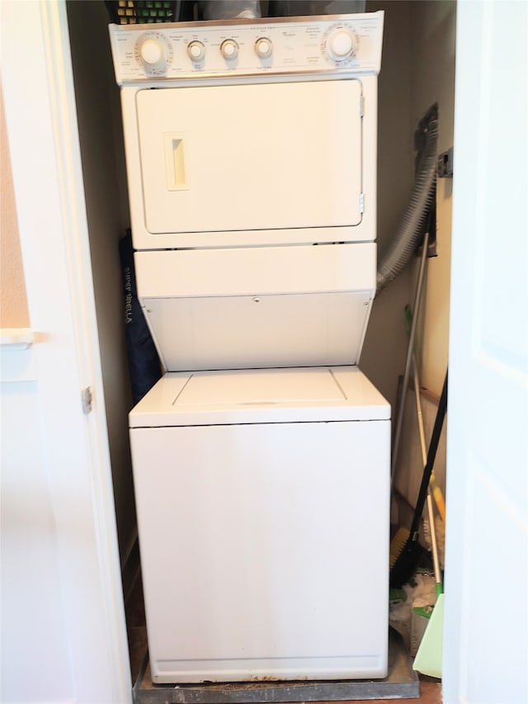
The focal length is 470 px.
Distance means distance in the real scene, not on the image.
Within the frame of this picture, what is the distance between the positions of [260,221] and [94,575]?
111 cm

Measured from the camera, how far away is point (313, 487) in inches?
52.9

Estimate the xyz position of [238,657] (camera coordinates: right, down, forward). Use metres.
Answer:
(-0.08, 0.93, 1.44)

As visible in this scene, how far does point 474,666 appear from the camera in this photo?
104 centimetres

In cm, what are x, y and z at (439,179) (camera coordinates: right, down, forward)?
(65, -64, 175)

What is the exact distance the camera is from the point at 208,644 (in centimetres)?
143

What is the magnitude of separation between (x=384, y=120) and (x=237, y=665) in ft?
7.18

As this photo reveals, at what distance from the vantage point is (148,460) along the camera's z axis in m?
1.33

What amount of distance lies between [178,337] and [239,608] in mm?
887

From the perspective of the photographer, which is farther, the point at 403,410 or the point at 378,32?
the point at 403,410

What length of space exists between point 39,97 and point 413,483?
1892 mm

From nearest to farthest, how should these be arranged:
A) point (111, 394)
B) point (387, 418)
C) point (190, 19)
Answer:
1. point (387, 418)
2. point (190, 19)
3. point (111, 394)

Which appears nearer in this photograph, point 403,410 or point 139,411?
point 139,411

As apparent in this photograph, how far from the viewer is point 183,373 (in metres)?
1.77

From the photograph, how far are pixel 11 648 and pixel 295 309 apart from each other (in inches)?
49.9

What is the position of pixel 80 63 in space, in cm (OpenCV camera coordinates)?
(-66, -104, 171)

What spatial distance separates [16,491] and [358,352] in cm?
117

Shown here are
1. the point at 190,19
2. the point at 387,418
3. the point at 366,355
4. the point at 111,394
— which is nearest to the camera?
the point at 387,418

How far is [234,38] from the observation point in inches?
53.0

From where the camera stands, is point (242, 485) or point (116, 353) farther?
point (116, 353)

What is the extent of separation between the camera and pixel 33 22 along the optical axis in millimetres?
1028

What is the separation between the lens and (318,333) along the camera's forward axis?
168cm

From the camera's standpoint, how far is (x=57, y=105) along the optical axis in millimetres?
1090
